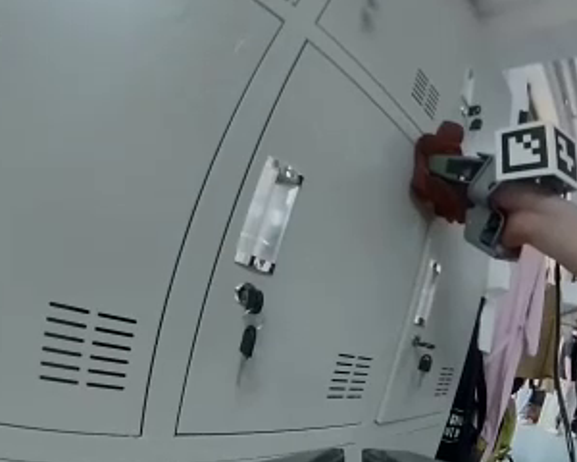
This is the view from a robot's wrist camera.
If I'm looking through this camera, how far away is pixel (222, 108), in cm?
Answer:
Approximately 26.1 cm
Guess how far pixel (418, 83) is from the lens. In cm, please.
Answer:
Approximately 42.5 cm
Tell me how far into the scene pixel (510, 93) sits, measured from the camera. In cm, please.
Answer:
Approximately 71.1 cm
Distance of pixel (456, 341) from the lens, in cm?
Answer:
Approximately 49.5 cm
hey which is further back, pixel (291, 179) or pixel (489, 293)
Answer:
Pixel (489, 293)
